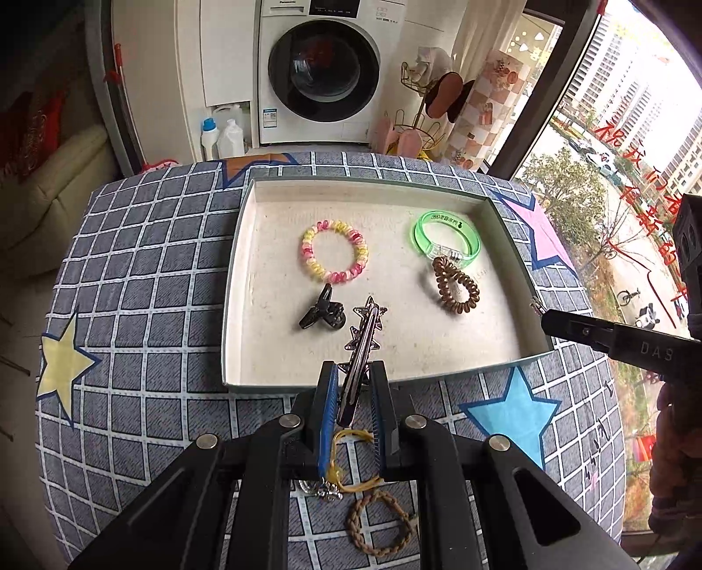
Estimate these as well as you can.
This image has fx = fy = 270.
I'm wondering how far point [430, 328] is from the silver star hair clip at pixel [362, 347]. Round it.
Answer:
About 13 centimetres, straight-line.
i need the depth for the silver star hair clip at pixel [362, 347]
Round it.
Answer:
Roughly 13 centimetres from the viewpoint.
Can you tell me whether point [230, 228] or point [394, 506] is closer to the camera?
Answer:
Point [394, 506] sits closer.
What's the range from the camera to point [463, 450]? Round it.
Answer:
I'd say 6 centimetres.
